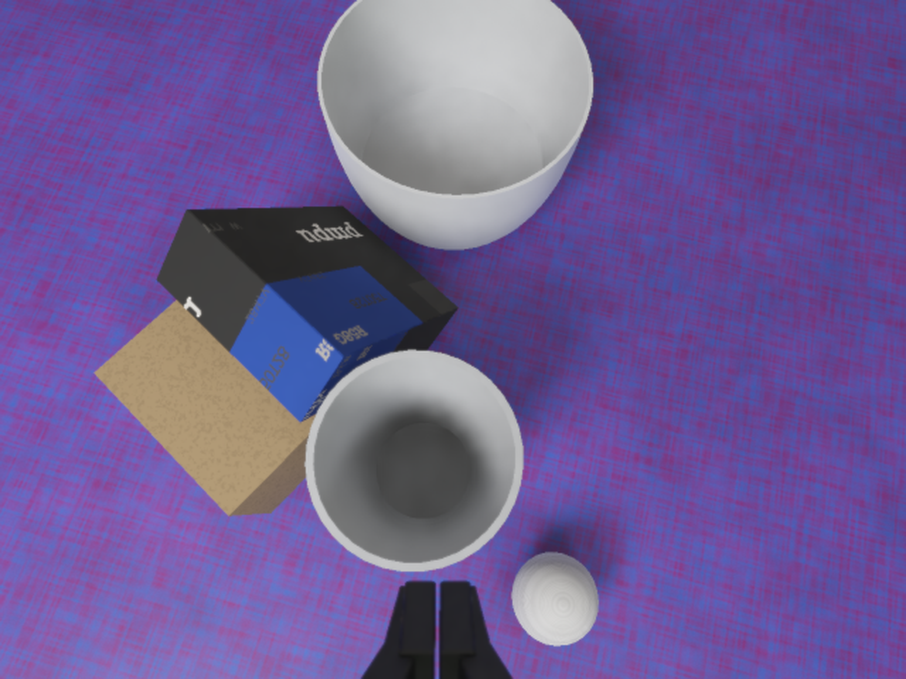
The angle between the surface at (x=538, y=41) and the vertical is 3 deg.
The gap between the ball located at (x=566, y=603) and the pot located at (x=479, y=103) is 7 inches.
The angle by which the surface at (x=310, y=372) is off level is 38 deg.
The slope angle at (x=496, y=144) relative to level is 0 deg.
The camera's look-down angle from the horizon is 74 deg.
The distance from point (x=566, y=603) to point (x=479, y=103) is 12 inches.
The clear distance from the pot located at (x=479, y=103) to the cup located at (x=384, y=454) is 3 inches.
